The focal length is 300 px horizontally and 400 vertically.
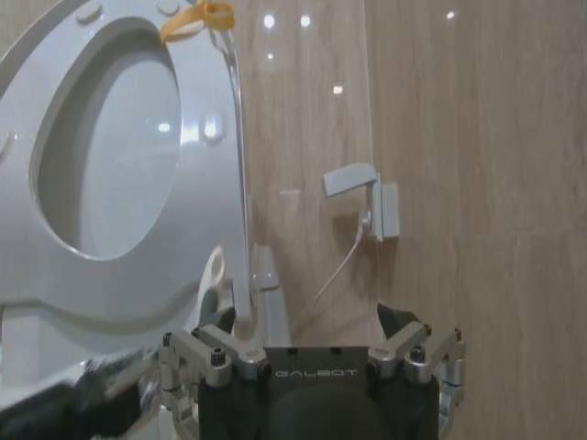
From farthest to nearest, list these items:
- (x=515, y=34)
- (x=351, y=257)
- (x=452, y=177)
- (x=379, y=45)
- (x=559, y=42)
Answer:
(x=351, y=257) → (x=379, y=45) → (x=452, y=177) → (x=515, y=34) → (x=559, y=42)

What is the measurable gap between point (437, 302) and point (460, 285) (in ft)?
0.23

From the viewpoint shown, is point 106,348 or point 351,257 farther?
point 351,257

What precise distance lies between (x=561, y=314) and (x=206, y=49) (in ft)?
1.61

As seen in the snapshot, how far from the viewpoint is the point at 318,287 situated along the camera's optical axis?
75.7cm

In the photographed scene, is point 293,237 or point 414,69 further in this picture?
point 293,237

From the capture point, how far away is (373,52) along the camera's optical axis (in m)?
0.65

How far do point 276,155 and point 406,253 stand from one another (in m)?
0.38

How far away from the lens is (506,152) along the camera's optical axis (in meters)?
0.31

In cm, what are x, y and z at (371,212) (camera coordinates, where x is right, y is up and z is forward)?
(16.8, 2.6, 65.8)

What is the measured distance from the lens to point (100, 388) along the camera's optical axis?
246 mm

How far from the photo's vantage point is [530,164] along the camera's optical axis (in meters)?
0.28

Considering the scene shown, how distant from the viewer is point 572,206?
0.24 meters

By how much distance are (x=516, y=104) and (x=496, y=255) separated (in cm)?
12.2

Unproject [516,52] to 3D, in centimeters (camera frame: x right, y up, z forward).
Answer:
(21.6, 12.9, 28.7)

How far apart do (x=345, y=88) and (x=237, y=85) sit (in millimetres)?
445

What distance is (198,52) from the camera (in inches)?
17.57

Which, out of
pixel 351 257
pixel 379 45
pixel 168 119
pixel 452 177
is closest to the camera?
pixel 452 177

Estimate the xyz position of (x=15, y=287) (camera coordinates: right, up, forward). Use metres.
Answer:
(-0.379, -0.060, 0.395)

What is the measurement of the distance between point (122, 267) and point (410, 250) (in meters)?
0.47

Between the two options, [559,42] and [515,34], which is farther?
[515,34]

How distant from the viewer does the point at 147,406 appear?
0.26 metres

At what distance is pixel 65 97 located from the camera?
446 mm
